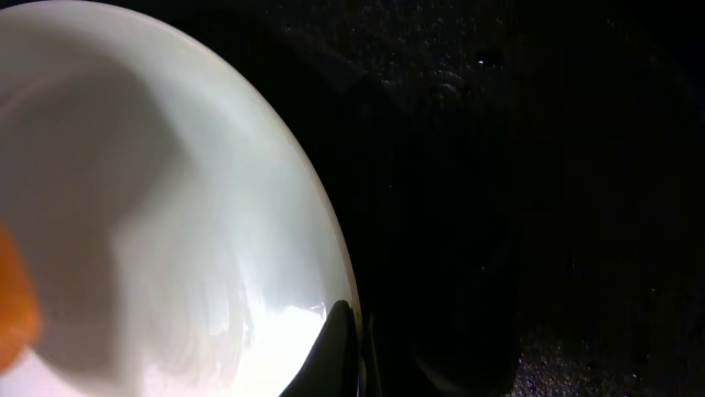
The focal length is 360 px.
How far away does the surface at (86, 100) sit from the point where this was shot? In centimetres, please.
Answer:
11.6
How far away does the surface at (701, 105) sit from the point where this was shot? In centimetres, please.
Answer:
8.2
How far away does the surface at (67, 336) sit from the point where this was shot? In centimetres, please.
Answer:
12.8
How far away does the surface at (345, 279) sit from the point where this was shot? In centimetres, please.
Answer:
10.1
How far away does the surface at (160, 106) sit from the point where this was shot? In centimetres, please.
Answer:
10.9
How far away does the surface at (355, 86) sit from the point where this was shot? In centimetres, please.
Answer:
10.0
